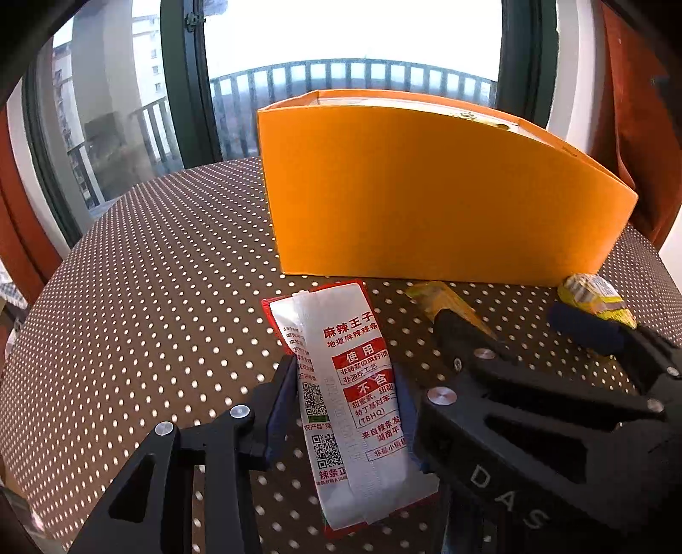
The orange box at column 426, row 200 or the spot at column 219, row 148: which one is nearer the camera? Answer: That would be the orange box at column 426, row 200.
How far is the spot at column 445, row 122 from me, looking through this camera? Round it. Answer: Roughly 11 cm from the viewpoint.
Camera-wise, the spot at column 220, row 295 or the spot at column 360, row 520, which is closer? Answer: That would be the spot at column 360, row 520.
